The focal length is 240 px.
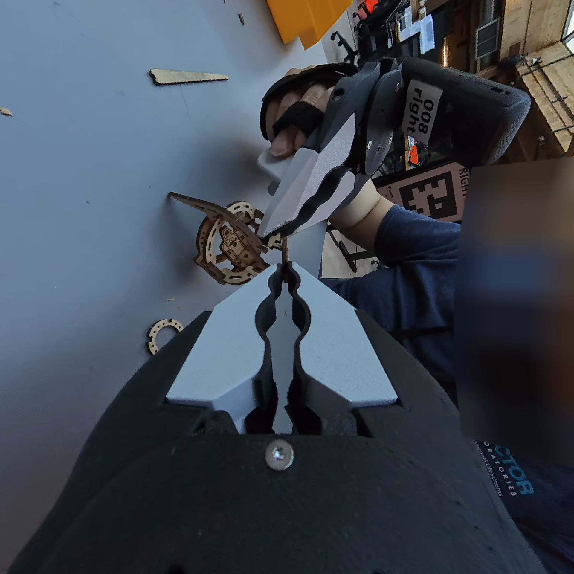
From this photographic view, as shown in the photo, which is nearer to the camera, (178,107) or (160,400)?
(160,400)

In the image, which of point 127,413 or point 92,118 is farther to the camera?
point 92,118

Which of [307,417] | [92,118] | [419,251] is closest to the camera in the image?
[92,118]

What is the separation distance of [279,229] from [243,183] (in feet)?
0.346

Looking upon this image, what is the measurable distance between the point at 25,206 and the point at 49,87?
63mm

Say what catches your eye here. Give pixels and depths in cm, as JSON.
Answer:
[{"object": "half-built model", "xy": [231, 245], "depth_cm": 16.0}]

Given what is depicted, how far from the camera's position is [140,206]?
6.03 inches

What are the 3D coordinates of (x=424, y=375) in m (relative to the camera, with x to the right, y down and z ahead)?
(0.040, 0.026, 0.071)

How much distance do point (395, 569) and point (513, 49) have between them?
819.1 cm

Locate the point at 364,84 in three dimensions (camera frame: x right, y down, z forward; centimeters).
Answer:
(4.9, -12.9, 15.4)

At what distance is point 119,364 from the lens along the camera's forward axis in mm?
135

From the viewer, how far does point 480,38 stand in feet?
15.739

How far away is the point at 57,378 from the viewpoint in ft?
0.370

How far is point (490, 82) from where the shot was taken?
15.4 centimetres

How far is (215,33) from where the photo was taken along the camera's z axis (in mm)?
227

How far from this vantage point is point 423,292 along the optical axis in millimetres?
375

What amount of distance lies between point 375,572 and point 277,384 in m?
0.234

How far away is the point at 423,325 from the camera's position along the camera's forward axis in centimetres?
35.8
